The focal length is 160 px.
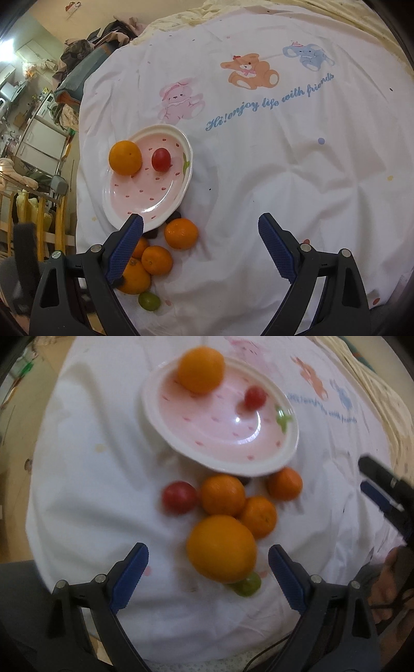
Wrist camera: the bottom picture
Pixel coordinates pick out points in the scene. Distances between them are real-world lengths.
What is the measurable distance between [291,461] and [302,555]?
12.6cm

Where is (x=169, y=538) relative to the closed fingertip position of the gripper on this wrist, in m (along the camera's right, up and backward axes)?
(-0.035, 0.001, -0.011)

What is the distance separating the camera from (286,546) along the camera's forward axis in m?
0.168

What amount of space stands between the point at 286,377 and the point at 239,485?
0.268 m

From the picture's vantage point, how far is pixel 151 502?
140 millimetres

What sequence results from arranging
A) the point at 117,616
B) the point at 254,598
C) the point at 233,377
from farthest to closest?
the point at 233,377
the point at 254,598
the point at 117,616

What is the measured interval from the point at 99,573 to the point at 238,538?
12.4 cm

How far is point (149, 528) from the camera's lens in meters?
0.135

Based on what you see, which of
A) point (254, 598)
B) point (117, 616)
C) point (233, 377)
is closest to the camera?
point (117, 616)

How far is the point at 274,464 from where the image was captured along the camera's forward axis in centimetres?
15.8

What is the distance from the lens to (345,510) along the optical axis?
21.0 cm

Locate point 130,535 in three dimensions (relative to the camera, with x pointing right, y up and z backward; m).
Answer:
(-0.069, -0.030, -0.127)

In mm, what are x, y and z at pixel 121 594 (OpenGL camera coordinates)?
(-46, -49, -65)

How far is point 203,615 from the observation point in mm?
136

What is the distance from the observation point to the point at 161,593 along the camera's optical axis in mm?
125

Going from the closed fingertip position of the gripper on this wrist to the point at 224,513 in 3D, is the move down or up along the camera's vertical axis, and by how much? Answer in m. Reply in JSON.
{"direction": "up", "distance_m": 0.025}

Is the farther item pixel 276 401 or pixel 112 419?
pixel 276 401

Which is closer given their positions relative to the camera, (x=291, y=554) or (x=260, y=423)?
(x=291, y=554)

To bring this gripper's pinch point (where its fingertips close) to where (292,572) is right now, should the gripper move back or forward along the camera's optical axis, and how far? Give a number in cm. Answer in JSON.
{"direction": "back", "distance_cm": 5.6}

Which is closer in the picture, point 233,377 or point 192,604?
point 192,604

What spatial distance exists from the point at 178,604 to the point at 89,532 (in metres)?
0.108

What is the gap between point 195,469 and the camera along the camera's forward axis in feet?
0.511

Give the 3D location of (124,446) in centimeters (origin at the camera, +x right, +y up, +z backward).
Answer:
(-8.0, 5.3, -13.1)

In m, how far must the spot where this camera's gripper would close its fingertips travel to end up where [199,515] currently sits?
0.033

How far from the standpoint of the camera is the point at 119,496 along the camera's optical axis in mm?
128

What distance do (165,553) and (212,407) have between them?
0.176 m

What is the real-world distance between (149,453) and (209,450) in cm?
6.0
